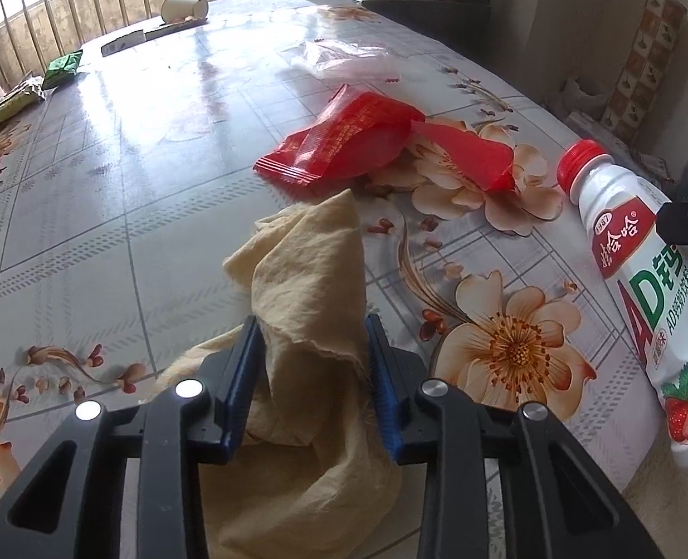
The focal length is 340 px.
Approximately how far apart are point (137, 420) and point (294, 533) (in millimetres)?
58

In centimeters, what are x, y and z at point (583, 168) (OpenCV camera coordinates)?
(14.1, -5.8, 15.5)

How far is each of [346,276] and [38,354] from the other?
0.150 m

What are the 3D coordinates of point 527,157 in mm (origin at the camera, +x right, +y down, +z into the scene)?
(132, -82, 206)

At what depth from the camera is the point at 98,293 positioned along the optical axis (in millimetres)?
133

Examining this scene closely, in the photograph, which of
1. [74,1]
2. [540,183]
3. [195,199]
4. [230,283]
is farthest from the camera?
[74,1]

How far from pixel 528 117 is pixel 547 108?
1.365 meters

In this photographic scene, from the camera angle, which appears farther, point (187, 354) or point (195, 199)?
point (195, 199)

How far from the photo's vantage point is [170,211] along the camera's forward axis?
0.532 ft

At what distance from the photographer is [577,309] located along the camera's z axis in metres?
0.145

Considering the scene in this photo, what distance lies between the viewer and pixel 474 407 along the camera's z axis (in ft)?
0.243

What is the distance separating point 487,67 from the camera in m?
1.067

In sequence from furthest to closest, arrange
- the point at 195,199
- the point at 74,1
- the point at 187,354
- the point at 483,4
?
the point at 74,1
the point at 483,4
the point at 195,199
the point at 187,354

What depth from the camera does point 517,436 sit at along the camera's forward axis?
0.067 m

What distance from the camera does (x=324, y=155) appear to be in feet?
0.544

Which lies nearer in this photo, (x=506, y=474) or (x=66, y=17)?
(x=506, y=474)

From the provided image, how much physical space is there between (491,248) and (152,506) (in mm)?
169

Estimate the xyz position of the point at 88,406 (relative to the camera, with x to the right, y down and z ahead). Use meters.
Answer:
(-0.060, 0.033, 0.061)

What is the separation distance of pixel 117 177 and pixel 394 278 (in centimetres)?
17.8

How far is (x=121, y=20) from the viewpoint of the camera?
1.224m

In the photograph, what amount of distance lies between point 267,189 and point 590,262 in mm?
189

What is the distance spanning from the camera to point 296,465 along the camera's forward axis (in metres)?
0.104

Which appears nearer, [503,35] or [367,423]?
[367,423]
